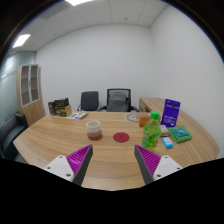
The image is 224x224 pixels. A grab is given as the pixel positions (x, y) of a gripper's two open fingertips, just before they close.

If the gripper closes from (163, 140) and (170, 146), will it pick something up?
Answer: No

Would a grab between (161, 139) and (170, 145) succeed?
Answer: No

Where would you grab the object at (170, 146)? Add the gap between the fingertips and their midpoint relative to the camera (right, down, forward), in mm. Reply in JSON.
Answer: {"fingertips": [[162, 147], [174, 145]], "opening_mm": 76, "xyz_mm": [282, 174, 346]}

